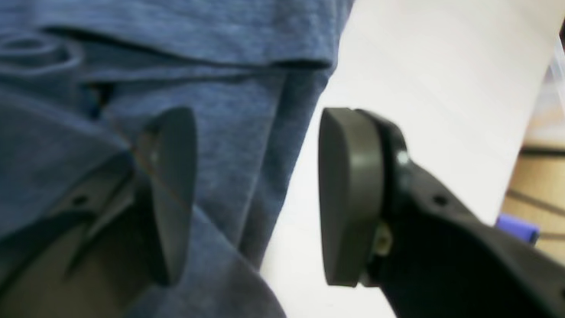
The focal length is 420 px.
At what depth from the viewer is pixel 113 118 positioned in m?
0.112

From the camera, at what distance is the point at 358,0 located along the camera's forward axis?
0.159 metres

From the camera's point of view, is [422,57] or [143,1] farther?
[422,57]

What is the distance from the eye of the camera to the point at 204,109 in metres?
0.118

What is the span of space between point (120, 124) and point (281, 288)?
0.088m

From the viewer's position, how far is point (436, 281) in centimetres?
8.0

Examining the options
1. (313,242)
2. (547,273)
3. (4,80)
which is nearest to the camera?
(547,273)

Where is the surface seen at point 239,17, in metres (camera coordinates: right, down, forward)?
(-0.014, -0.044, 0.131)

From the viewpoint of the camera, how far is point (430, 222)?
8.0cm

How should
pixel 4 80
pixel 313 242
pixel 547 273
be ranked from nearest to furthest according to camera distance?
pixel 547 273 < pixel 4 80 < pixel 313 242

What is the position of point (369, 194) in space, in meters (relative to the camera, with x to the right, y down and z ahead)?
(0.018, 0.007, 0.087)

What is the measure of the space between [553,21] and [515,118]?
0.153 feet

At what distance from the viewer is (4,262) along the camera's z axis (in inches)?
2.47

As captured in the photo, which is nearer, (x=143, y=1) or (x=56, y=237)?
(x=56, y=237)

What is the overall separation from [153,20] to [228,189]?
0.054 meters

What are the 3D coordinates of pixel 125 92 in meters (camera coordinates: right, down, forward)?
(-0.043, -0.018, 0.113)

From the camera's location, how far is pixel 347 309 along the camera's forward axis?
0.550 ft

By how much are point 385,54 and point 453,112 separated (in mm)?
38

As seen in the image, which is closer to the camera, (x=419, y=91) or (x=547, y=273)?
(x=547, y=273)

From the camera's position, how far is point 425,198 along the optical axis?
8.4 centimetres

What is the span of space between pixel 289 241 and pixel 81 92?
0.296 feet

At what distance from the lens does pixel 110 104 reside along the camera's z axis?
4.41 inches

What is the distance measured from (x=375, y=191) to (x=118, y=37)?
0.082 meters
